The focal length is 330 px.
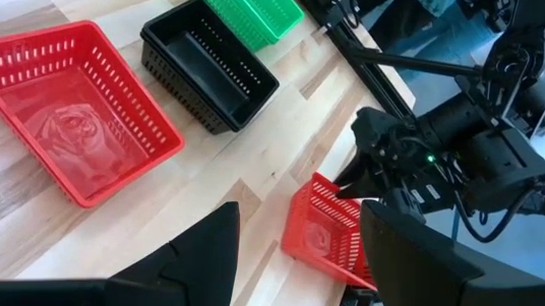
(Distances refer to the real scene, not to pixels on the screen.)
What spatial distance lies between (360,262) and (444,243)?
422 mm

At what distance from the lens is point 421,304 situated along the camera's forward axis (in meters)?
0.07

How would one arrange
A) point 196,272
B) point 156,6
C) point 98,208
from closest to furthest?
point 196,272 < point 98,208 < point 156,6

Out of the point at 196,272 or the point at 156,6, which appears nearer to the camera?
the point at 196,272

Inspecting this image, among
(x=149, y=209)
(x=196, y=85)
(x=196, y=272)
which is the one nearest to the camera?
(x=196, y=272)

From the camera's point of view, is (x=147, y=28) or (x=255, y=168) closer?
(x=147, y=28)

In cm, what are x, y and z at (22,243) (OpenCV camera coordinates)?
(-21.2, 7.7, 27.4)

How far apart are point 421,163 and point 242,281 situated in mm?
250

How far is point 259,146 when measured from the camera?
488mm

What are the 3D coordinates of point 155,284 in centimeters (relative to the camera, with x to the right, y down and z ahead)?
(-2.0, 2.3, 5.6)

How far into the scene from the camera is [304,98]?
604 mm

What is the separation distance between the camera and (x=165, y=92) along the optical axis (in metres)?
0.42

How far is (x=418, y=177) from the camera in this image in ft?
1.28

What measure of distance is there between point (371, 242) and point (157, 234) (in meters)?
0.30

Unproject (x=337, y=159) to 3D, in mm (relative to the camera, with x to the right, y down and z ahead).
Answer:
(117, 11, 600)

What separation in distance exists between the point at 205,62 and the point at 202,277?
0.44m

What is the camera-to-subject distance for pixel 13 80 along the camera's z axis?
30.5cm

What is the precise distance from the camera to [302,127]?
56.8 cm

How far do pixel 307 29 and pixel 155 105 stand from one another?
469 mm

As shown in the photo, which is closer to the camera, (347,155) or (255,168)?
(255,168)

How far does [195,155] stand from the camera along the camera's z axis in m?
0.41

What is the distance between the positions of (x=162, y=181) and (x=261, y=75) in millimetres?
199

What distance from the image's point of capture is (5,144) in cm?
29.2
